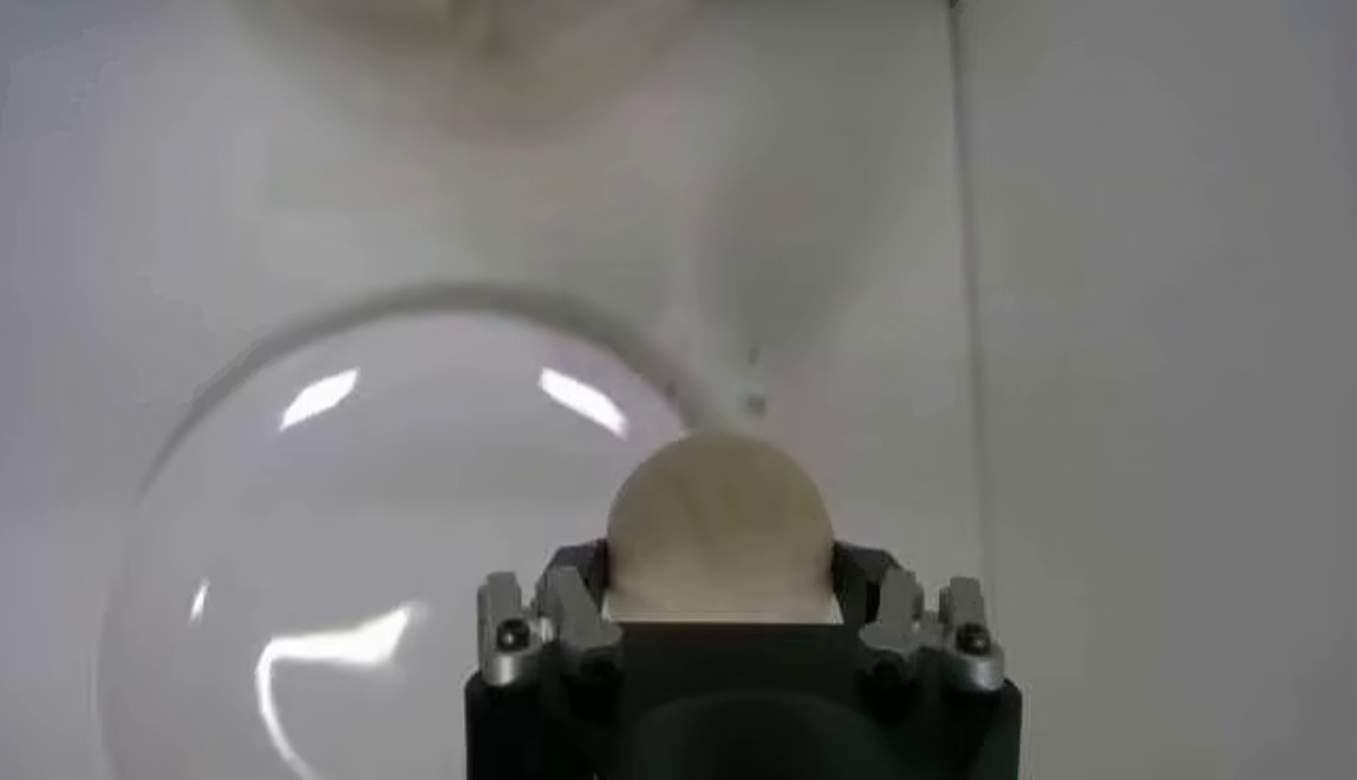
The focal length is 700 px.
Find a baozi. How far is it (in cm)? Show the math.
Pixel: (717, 526)
Edge pixels: (607, 527), (830, 527)
Span in the image = 830 - 607 = 223 px
Physical span ≈ 7.1 cm
Depth = focal length · physical span / span in the image = 700 · 7.1 / 223 = 22.3 cm
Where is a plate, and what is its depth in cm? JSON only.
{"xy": [319, 530], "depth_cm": 35.0}
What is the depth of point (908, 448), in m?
0.42
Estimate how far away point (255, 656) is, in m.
0.34
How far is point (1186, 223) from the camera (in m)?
0.31
